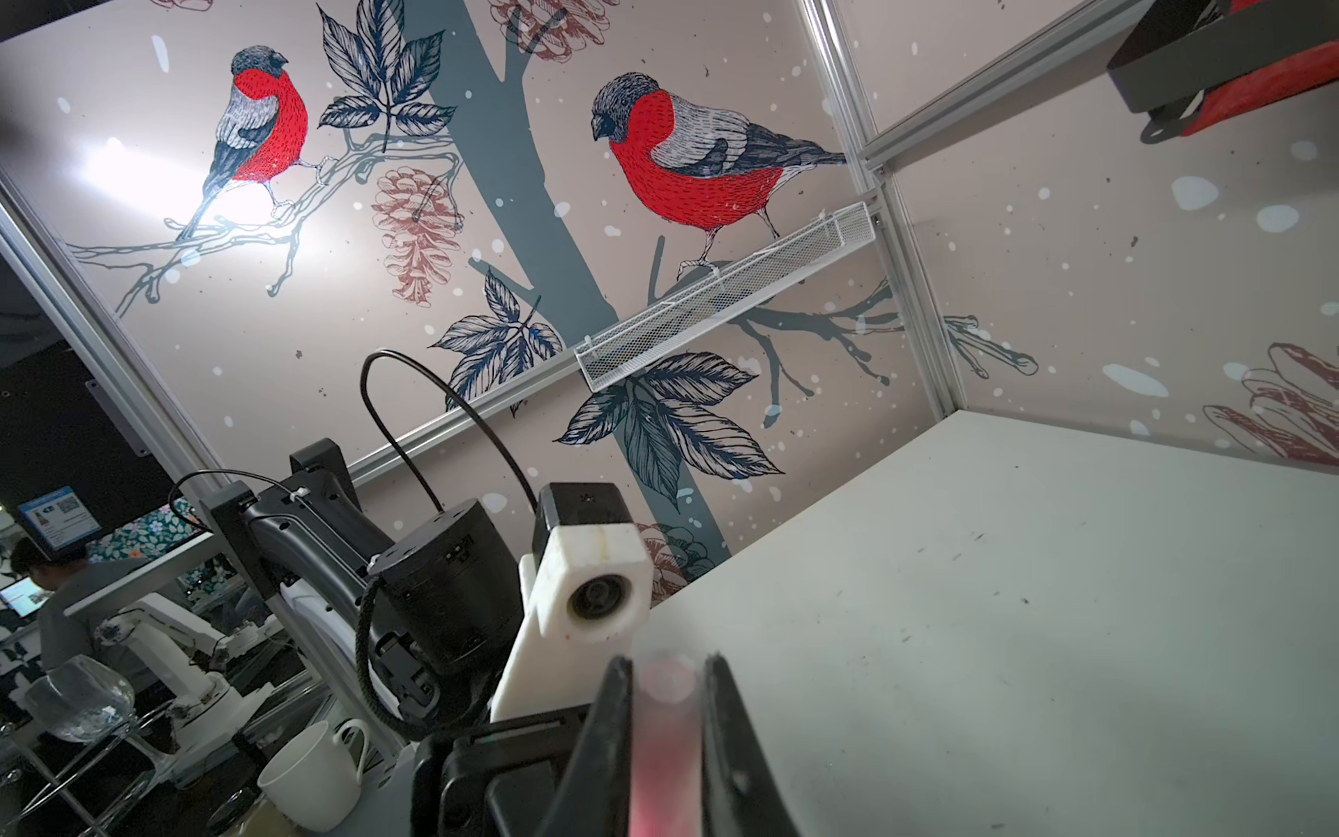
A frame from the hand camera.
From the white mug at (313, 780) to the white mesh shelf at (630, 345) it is 65.1 centimeters.
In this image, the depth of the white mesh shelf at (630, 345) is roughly 65.5 centimeters.
